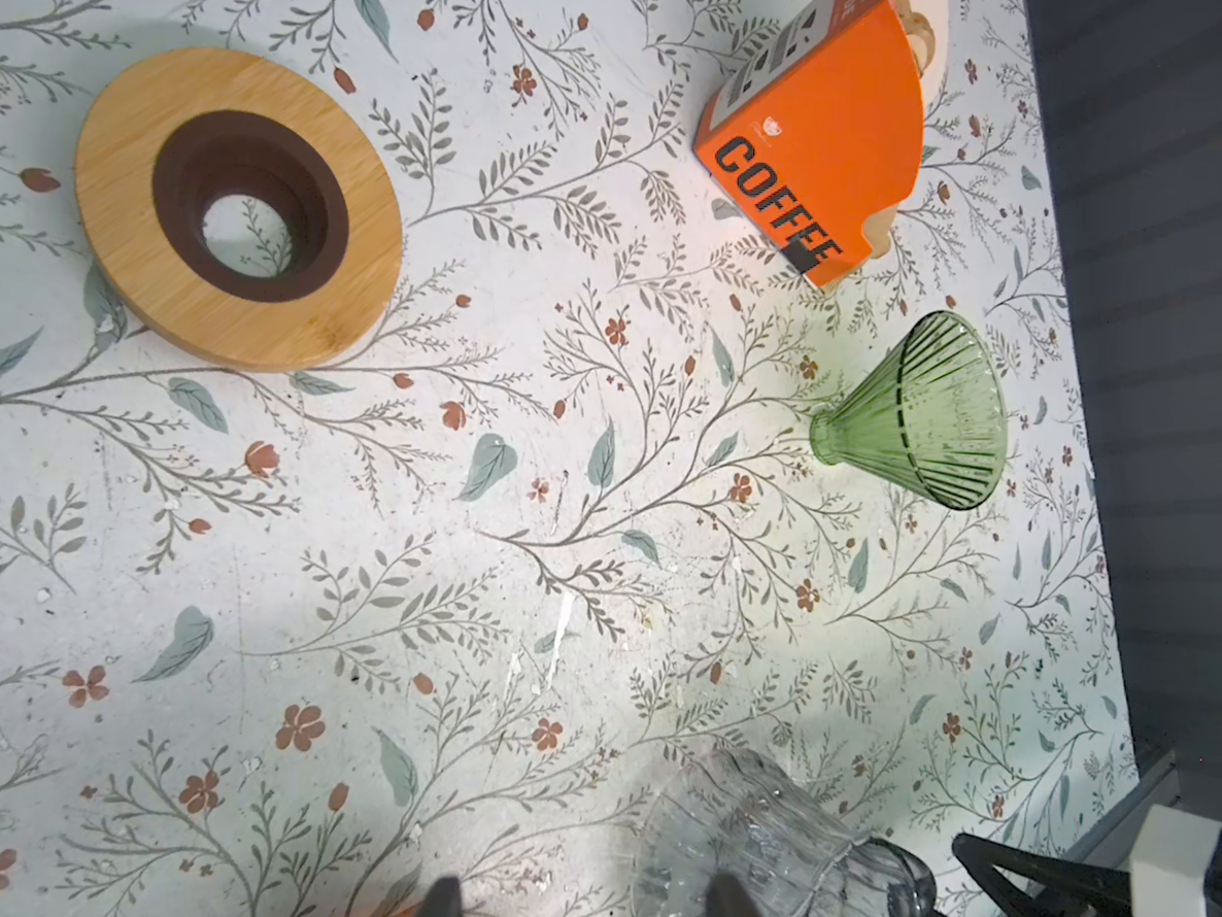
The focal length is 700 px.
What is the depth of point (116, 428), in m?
0.23
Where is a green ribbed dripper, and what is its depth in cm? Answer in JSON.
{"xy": [942, 414], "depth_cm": 38.8}
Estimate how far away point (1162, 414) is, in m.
0.62
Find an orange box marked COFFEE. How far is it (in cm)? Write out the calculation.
Position in the image: (811, 127)
Edges: (788, 24), (920, 162)
Size in the image = sqrt((920 - 788)^2 + (162 - 24)^2) = 191 px
Actual size ≈ 8.8 cm
Depth = focal length * actual size / size in the image = 700 * 8.8 / 191 = 32.3 cm
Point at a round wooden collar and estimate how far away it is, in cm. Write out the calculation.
Position in the image: (206, 123)
Edges: (135, 310), (339, 107)
Size in the image = sqrt((339 - 135)^2 + (310 - 107)^2) = 288 px
Actual size ≈ 9.9 cm
Depth = focal length * actual size / size in the image = 700 * 9.9 / 288 = 24.1 cm
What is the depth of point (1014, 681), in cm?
51.3
